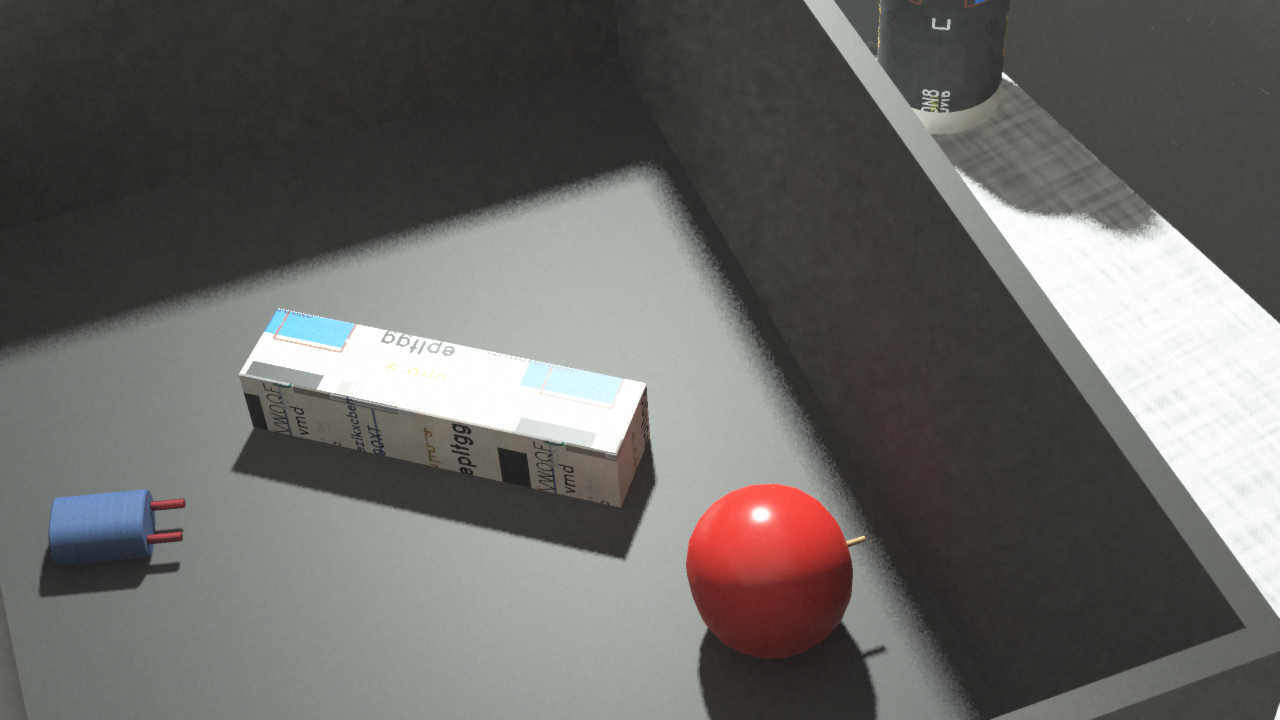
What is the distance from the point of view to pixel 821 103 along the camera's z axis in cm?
85.7

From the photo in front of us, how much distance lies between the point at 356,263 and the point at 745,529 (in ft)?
1.008

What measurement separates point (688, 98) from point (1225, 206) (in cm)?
35.8

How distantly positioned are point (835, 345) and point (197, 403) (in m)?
0.306

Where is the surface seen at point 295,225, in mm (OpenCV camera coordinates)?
(-177, -69, 1083)

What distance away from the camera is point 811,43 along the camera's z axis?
84.7 centimetres

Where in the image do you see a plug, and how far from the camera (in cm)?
(107, 527), 92.6 cm

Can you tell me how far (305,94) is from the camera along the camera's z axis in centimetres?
110.0

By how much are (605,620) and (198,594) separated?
18.1 cm

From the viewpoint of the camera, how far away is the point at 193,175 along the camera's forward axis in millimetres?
1110

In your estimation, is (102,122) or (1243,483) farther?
(102,122)

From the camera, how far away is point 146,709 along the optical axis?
886 mm

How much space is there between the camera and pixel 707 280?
3.417ft

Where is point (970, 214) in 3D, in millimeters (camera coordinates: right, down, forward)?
(118, -52, 753)

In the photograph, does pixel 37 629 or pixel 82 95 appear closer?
pixel 37 629

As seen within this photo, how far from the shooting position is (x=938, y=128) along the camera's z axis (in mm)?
1108

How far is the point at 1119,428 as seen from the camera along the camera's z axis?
0.682 m
